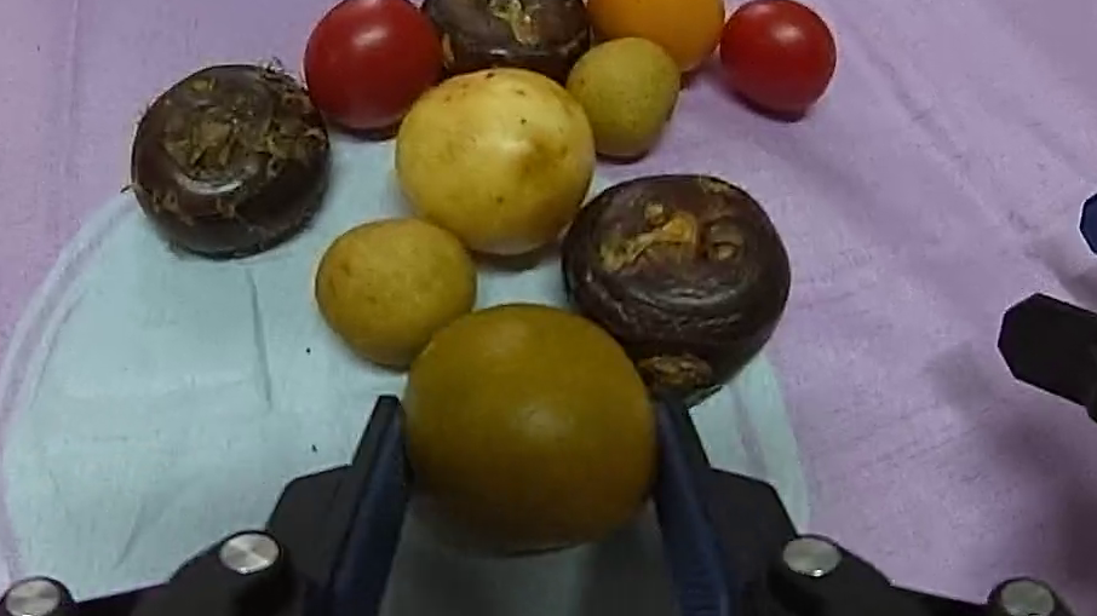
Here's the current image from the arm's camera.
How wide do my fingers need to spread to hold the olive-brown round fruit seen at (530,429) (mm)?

about 37 mm

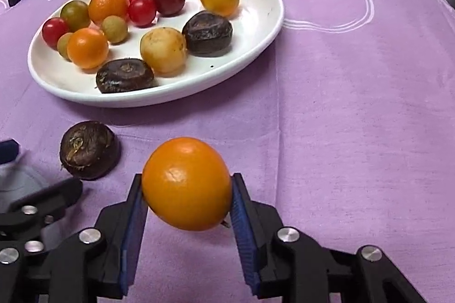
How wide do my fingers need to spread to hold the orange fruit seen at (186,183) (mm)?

about 35 mm

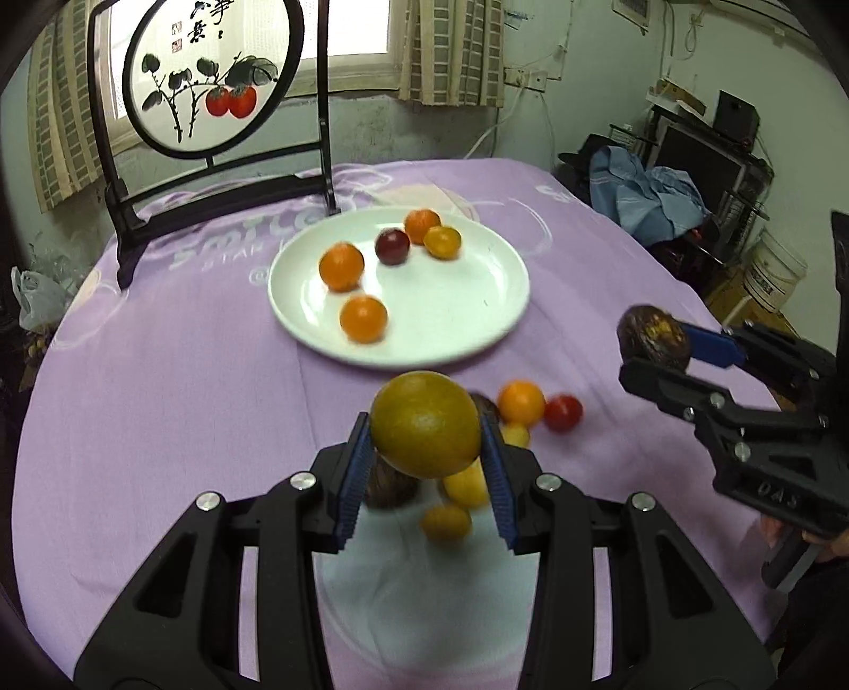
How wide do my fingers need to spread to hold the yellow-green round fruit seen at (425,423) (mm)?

about 37 mm

